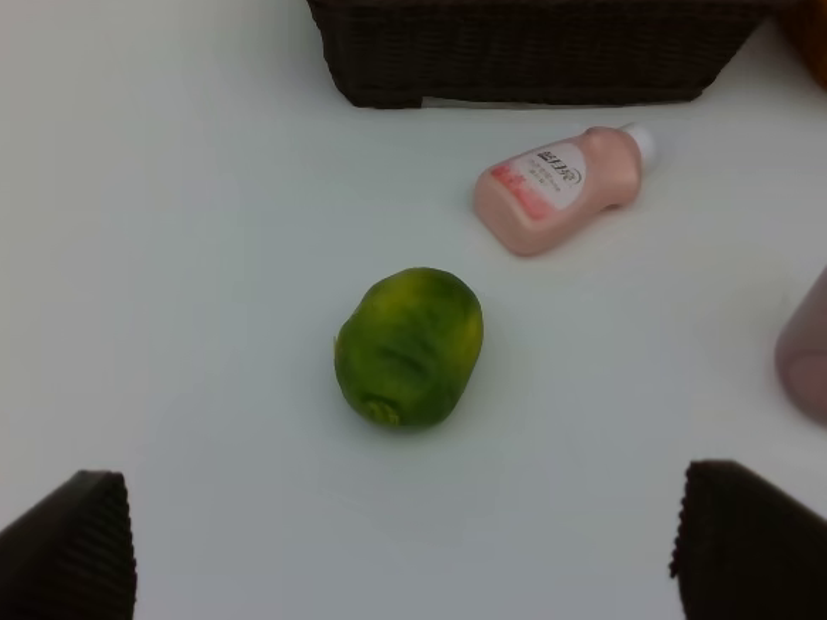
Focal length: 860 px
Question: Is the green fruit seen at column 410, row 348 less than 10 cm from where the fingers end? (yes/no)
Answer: No

